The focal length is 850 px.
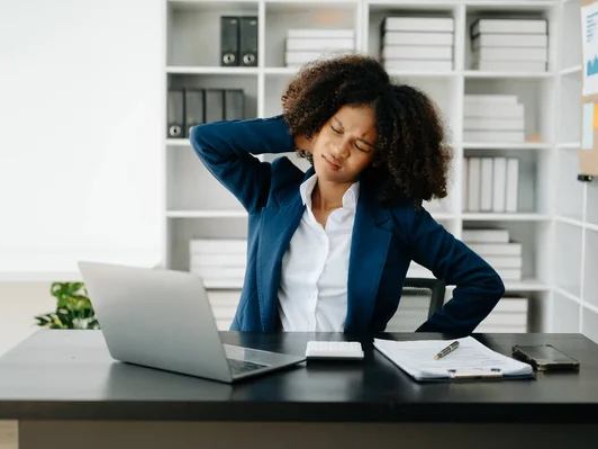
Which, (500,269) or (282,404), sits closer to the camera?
(282,404)

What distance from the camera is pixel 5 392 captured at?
1.44 m

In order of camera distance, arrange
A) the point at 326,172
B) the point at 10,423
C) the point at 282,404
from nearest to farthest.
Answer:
the point at 282,404 → the point at 326,172 → the point at 10,423

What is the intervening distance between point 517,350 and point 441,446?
1.10ft

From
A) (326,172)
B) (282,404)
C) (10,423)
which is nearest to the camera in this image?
(282,404)

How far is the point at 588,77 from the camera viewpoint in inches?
135

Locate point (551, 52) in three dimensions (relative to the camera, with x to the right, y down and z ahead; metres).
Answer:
(1.18, -0.81, 4.00)

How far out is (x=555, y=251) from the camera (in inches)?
157

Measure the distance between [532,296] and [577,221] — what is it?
0.70 m

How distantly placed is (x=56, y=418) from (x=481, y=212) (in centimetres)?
300

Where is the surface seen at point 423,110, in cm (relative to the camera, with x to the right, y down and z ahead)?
(32, -29, 217)

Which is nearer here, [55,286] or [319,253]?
[319,253]

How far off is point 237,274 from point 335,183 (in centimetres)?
185

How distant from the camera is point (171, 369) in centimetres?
157

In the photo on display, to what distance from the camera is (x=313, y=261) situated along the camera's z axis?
2191 mm

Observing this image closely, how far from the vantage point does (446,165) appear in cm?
226

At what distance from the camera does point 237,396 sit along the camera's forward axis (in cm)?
142

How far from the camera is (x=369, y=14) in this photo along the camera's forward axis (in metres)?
4.19

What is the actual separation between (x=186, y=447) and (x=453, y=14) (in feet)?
9.98

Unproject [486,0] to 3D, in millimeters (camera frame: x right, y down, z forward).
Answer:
(856, -1023, 3895)

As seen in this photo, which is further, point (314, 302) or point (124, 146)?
point (124, 146)

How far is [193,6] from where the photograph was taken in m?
4.06

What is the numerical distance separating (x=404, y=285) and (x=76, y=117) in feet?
7.65
